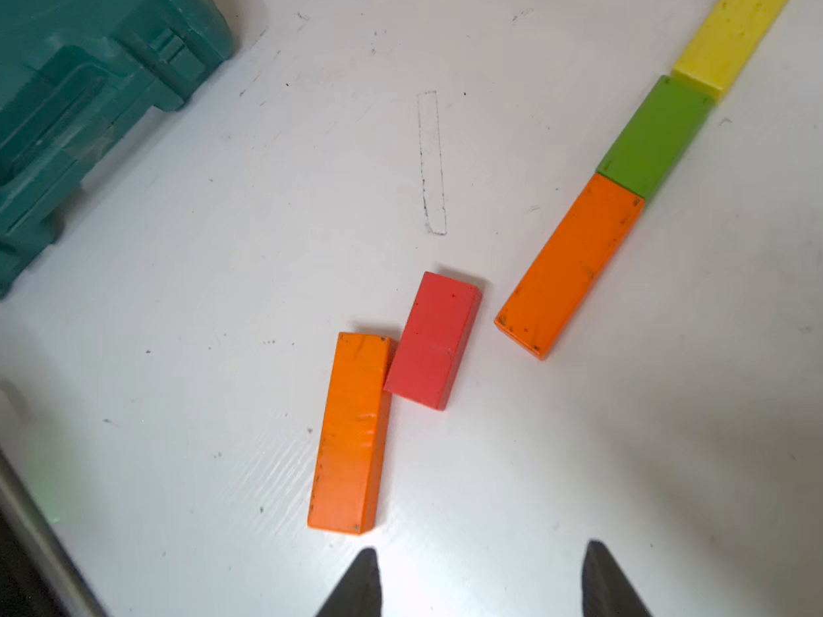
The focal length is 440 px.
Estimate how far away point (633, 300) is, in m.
0.222
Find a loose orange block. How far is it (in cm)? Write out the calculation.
Position in the image: (352, 430)
Opposite edges: (322, 429), (386, 437)
Size in pixels = √((386 − 322)² + (437 − 429)²) = 64 px
True size ≈ 3.2 cm
Depth = focal length × true size / size in pixels = 440 × 3.2 / 64 = 22.0 cm
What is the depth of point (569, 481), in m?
0.206
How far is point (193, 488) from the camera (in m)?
0.238
